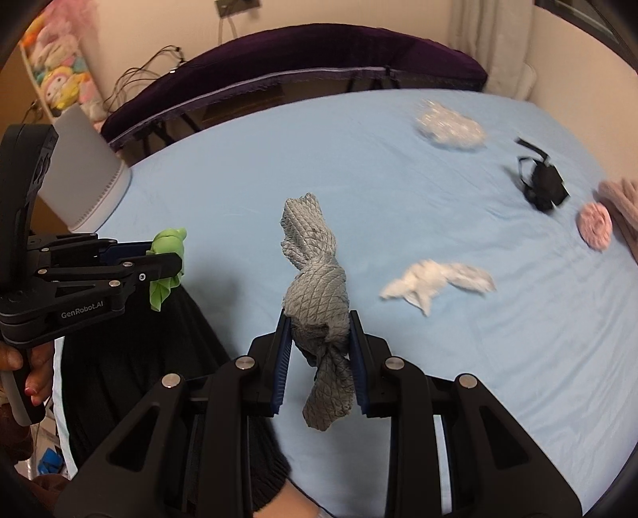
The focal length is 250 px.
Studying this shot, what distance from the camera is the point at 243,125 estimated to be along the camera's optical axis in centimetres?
51.6

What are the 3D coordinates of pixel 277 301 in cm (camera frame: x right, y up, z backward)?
(-5.0, -5.4, -28.6)

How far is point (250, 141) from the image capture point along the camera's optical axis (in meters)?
0.468

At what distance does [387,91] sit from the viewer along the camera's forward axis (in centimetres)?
54.5

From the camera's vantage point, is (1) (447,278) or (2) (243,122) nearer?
(1) (447,278)

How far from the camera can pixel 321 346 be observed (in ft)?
0.364

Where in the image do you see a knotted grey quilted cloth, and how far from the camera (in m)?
(315, 287), 0.115 m

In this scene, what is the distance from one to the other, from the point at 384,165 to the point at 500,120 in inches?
17.66

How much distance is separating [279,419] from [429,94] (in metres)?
0.784

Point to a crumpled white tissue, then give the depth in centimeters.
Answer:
(435, 281), 24.2 centimeters

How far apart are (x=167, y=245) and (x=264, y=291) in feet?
0.489

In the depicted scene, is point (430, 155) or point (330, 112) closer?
point (430, 155)

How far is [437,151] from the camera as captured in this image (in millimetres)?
387

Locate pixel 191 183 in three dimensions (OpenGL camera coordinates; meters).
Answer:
(-0.252, 0.142, -0.424)

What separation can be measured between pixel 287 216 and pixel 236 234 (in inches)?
8.65

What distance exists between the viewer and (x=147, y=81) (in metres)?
0.645

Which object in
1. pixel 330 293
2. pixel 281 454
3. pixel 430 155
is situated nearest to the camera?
pixel 330 293

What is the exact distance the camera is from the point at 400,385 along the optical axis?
66 mm

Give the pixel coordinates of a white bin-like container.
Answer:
(86, 167)

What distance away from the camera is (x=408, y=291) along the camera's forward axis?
25.1cm
